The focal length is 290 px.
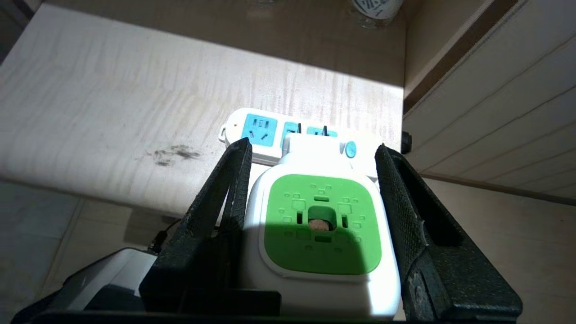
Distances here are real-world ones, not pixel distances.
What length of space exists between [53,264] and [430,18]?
1.259 metres

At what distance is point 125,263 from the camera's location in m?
0.788

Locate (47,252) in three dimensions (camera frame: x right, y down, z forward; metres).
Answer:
(-0.824, 0.315, 0.970)

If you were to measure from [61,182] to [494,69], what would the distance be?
76.1 centimetres

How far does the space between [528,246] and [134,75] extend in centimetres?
145.3

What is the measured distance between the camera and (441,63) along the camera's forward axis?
30.0cm

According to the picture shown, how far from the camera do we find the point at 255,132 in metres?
0.301

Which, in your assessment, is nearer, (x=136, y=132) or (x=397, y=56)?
(x=136, y=132)

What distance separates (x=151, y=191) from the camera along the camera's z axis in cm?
30.1

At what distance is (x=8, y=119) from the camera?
1.014ft

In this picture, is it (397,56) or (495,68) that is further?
(495,68)

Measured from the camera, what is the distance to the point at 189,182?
0.304 m

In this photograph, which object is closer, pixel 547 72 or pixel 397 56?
pixel 397 56

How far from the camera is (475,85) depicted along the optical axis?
651mm

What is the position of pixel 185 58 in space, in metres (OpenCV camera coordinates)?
(-0.130, -0.126, 0.360)

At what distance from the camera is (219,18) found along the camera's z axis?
39.0 centimetres

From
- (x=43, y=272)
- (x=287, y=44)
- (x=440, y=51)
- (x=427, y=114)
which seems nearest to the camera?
(x=440, y=51)

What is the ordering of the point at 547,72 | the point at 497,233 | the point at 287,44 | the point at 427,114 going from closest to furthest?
1. the point at 287,44
2. the point at 547,72
3. the point at 427,114
4. the point at 497,233

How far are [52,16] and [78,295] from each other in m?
0.709

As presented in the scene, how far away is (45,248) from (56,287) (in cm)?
14.0

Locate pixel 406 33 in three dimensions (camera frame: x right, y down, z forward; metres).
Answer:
(0.167, -0.182, 0.413)

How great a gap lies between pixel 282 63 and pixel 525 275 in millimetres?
1302

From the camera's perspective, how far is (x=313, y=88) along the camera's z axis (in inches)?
14.32
